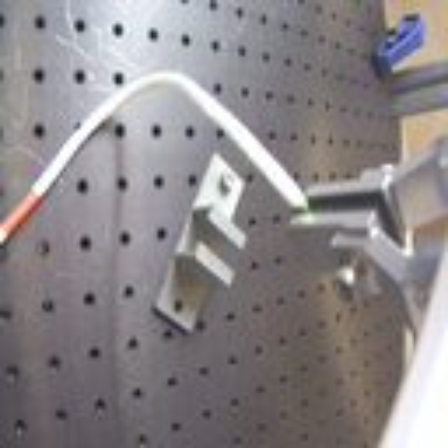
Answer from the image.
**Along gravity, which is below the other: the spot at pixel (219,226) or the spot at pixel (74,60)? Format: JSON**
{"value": "spot at pixel (74,60)"}

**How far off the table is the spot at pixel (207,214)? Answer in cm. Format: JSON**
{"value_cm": 2.4}

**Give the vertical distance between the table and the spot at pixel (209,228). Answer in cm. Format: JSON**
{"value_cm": 2.0}

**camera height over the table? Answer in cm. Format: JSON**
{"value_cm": 20.9}

